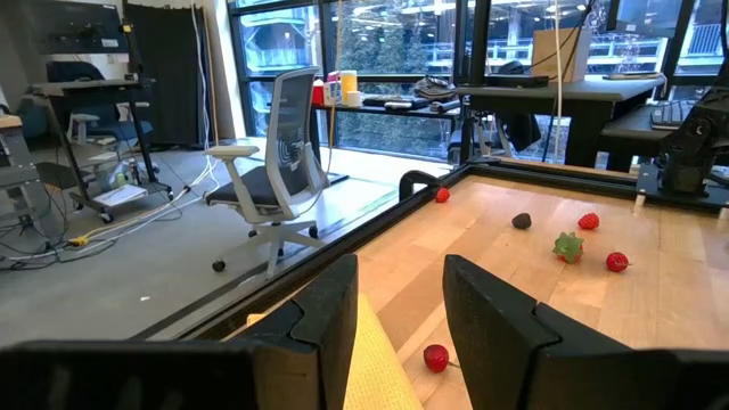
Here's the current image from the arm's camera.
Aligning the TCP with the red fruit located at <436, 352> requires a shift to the right.
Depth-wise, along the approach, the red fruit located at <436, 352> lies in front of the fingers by 6.2 inches.
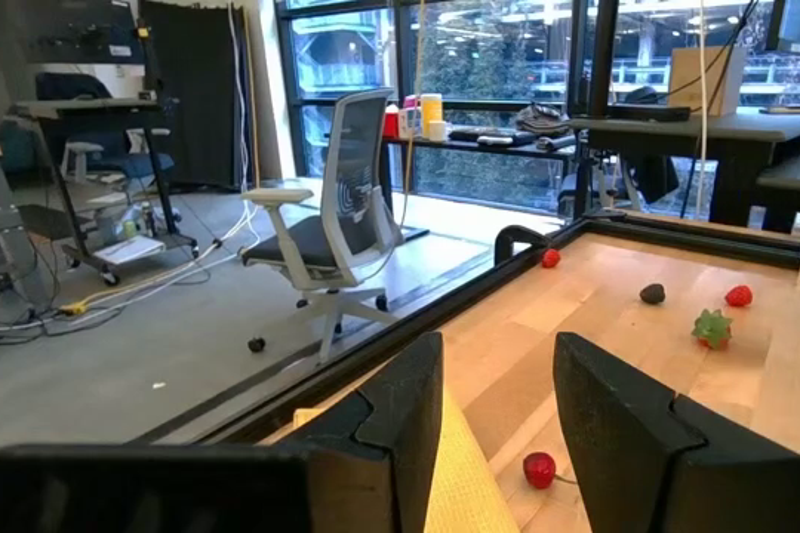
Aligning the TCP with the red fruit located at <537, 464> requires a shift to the right.
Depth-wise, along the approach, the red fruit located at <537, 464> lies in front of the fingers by 6.1 inches.
